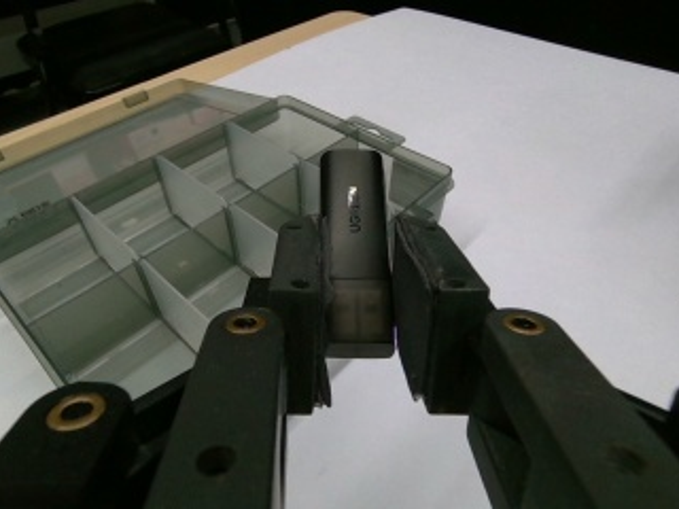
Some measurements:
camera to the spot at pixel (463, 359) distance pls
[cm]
8.1 cm
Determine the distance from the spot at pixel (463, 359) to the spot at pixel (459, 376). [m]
0.004 m
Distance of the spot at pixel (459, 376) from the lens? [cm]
8.2 cm
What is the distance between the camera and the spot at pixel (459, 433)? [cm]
18.1 cm
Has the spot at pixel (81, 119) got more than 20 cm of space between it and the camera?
yes
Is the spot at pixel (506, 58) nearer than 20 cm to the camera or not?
no
